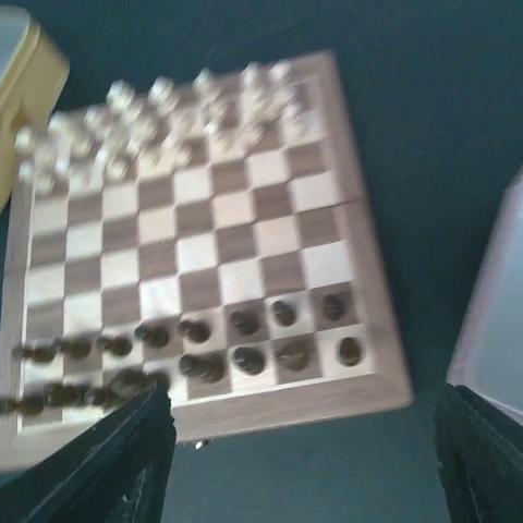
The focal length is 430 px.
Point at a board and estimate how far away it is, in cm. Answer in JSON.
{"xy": [203, 231], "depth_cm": 32.1}
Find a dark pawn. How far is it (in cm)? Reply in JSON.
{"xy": [248, 360], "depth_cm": 27.4}
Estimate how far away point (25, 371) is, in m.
0.308
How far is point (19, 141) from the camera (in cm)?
34.0
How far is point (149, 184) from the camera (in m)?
0.342
